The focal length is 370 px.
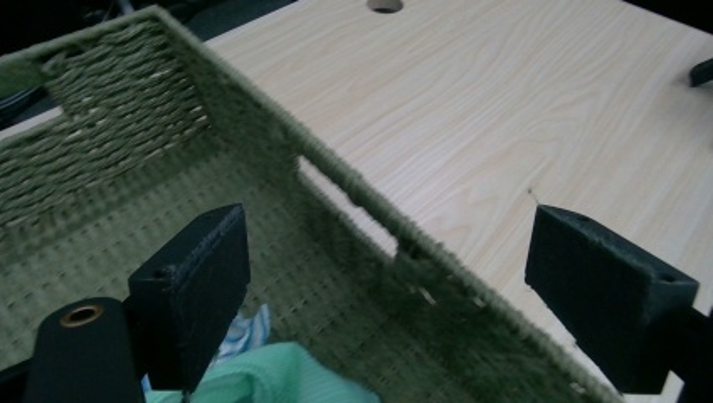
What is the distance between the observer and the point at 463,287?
142 millimetres

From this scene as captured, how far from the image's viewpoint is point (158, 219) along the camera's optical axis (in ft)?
0.929

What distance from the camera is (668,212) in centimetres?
30.3

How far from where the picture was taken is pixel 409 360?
0.229 m

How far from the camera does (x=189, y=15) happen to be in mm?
1670

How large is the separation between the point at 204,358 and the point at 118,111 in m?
0.267

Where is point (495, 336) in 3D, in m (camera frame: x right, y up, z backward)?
(0.056, -0.055, -0.148)

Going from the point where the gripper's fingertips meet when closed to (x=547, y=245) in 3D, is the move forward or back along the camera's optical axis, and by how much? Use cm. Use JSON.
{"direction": "back", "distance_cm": 2.4}

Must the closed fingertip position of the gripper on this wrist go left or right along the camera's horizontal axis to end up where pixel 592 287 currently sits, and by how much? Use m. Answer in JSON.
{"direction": "right", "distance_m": 0.040}

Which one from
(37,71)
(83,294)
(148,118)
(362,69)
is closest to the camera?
(37,71)

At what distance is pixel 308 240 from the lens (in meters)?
0.274

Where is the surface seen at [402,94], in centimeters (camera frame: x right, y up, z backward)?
(4.8, 11.1, -37.8)

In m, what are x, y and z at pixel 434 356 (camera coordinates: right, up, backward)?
(0.049, -0.097, -0.228)

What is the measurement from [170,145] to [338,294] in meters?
0.201

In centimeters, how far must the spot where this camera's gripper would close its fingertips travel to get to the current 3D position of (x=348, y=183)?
5.8

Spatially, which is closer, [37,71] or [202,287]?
[202,287]

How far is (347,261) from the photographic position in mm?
243

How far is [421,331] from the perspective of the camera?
219 millimetres

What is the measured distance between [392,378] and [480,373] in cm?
5.8

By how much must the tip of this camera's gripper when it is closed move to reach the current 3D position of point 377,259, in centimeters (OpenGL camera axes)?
(0.2, -2.4, -8.7)

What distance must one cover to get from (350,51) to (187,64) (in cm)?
20.9

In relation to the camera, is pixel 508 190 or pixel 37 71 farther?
pixel 508 190

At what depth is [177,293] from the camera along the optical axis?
2.57 inches

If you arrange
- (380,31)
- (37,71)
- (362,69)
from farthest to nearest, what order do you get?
(380,31) → (362,69) → (37,71)

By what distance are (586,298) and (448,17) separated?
46.8 cm

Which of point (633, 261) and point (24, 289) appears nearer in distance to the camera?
point (633, 261)

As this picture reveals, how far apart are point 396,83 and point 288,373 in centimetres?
30.4
